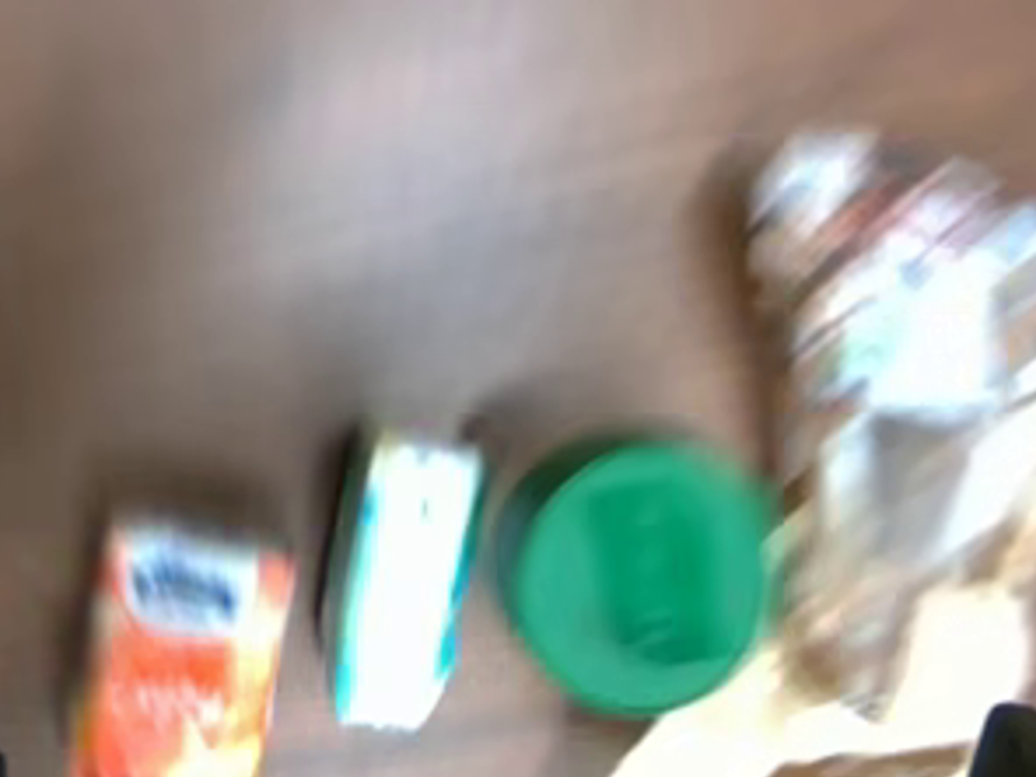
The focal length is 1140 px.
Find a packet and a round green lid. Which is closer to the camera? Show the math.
Packet: at (194, 586), depth ≈ 30.7 cm
Round green lid: at (638, 551), depth ≈ 26.8 cm
Depths: 26.8 < 30.7
Closer to the camera: round green lid
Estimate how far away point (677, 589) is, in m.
0.27
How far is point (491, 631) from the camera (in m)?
0.35
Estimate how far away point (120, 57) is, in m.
0.31
